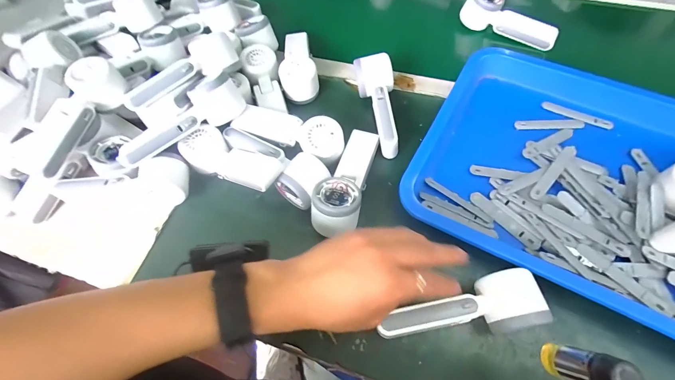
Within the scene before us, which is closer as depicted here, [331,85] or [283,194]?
[283,194]

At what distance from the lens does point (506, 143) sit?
455mm

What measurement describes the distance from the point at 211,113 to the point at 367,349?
0.352 metres

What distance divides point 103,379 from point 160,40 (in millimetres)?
476

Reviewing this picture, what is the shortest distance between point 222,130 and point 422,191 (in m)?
0.289

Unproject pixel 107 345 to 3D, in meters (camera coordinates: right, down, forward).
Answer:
(-0.147, 0.099, 0.198)

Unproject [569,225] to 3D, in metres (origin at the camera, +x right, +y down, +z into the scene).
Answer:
(0.277, 0.043, 0.371)

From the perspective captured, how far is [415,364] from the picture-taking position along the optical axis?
32.4 centimetres

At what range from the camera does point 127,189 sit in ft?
1.380

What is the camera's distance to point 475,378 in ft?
1.024

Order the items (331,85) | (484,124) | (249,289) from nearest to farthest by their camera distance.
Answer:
(249,289) < (484,124) < (331,85)

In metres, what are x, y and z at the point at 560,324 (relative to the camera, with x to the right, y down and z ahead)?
(0.239, 0.145, 0.334)

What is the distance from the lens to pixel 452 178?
425mm

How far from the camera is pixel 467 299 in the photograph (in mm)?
305

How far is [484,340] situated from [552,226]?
0.158m

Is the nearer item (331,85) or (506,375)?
(506,375)

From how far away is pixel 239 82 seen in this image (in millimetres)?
470

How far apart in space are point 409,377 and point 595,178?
34.2cm

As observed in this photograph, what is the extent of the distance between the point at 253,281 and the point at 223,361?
534 mm

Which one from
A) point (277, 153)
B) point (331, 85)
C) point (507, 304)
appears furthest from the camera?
point (331, 85)

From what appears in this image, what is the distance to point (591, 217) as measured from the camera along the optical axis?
0.365m

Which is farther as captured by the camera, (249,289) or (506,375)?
(506,375)

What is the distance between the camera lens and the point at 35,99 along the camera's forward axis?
1.411 feet
